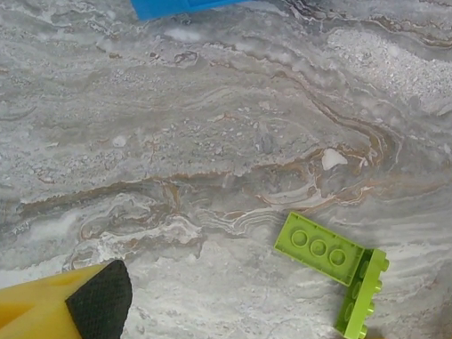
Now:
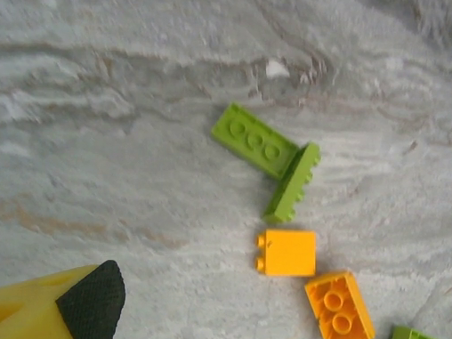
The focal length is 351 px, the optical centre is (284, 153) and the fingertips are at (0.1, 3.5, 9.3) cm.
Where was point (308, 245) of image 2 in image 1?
out of view
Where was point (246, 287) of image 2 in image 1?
out of view
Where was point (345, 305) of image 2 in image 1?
out of view
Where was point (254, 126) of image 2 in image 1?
[316, 232]
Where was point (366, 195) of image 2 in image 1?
[447, 285]
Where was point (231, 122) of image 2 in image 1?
[293, 231]
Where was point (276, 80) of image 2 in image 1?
[334, 171]
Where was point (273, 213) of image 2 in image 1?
[344, 330]
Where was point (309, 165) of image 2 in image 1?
[377, 272]
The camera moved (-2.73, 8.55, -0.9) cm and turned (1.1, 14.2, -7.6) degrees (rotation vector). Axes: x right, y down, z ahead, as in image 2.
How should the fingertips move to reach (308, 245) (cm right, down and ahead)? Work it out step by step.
Same point in image 1: out of view, so can't triangulate
Depth by eye ≈ 25.7 cm
Right of the camera = (x - centre x) * depth / focal length = (308 - 284) * 25.7 / 351 = 1.8 cm
Down from the camera = (y - centre y) * depth / focal length = (245 - 153) * 25.7 / 351 = 6.7 cm
From the fingertips = (right, down, depth) - fingertips = (1.8, 6.7, 25.7) - (0.1, 3.5, 9.3) = (1.7, 3.2, 16.4) cm
Between the fingers? no
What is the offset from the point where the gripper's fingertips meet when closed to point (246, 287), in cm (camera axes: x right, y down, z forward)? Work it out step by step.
Same point in image 1: out of view, so can't triangulate
Depth by eye ≈ 24.8 cm
Right of the camera = (x - centre x) * depth / focal length = (246 - 284) * 24.8 / 351 = -2.7 cm
Down from the camera = (y - centre y) * depth / focal length = (287 - 153) * 24.8 / 351 = 9.5 cm
From the fingertips = (right, down, depth) - fingertips = (-2.7, 9.5, 24.8) - (0.1, 3.5, 9.3) = (-2.8, 6.0, 15.5) cm
Between the fingers? no
